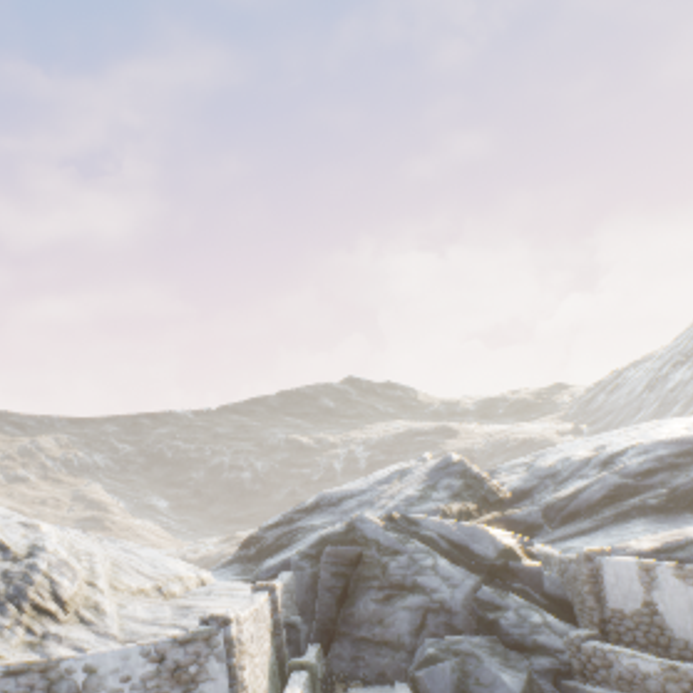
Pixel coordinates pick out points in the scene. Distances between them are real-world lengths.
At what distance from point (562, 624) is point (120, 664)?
1354cm

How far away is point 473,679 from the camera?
2114cm

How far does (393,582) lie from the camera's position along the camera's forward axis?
2376 centimetres

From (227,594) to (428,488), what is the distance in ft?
31.3

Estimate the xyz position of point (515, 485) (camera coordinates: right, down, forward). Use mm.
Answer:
(6858, 6192, 35607)

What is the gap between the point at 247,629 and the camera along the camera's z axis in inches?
689

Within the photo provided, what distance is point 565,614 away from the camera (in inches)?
944

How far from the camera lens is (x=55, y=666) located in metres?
13.5

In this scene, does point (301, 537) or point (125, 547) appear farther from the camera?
point (301, 537)

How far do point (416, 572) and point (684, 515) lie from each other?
11.5 metres

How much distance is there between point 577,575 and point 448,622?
3.81 meters

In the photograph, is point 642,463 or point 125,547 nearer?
point 125,547

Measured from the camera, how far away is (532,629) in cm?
2260

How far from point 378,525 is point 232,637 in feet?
36.1

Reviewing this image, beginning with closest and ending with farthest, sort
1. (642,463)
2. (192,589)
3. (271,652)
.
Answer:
(271,652) → (192,589) → (642,463)

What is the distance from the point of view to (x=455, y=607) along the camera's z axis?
74.6 ft

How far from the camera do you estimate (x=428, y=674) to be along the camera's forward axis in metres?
21.0

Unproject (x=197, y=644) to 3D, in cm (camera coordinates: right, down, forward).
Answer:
(-298, 590, 1499)

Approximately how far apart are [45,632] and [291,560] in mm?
10282

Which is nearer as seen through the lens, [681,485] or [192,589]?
[192,589]

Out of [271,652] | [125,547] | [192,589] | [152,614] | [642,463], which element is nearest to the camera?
[271,652]

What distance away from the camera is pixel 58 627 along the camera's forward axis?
64.6 feet

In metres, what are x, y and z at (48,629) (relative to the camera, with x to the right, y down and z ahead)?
(-7.85, 7.51, 19.45)
